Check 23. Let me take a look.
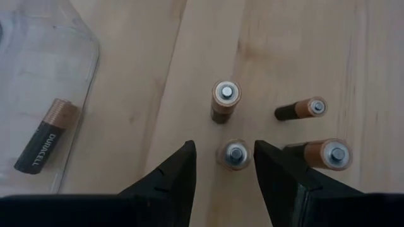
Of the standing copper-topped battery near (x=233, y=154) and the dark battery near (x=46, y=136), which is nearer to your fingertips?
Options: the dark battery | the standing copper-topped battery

the standing copper-topped battery

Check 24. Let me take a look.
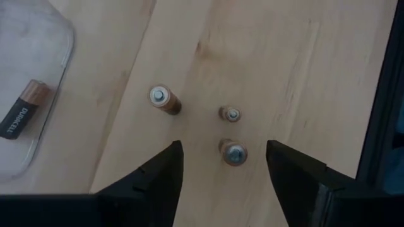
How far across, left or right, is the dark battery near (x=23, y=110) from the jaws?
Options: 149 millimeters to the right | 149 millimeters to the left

149 millimeters to the left

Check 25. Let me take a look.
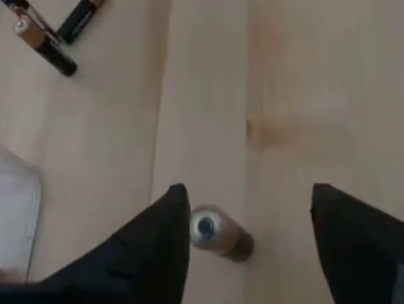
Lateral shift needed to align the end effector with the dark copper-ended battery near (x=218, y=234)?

8 millimeters to the left

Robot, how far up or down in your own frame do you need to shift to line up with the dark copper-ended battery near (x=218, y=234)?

11 millimeters down

